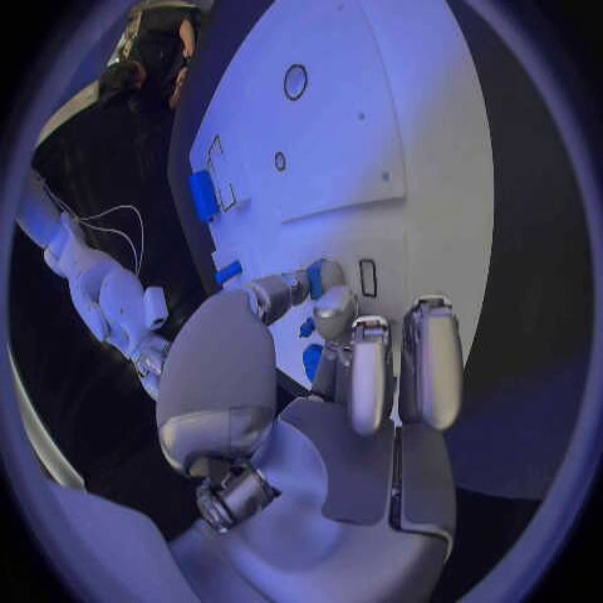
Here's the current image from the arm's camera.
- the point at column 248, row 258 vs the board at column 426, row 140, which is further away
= point at column 248, row 258
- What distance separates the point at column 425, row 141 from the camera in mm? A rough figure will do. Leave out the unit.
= 61
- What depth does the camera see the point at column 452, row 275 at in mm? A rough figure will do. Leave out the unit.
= 79
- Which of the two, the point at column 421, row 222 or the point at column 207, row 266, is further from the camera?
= point at column 207, row 266
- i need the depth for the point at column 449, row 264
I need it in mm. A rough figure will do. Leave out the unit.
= 79
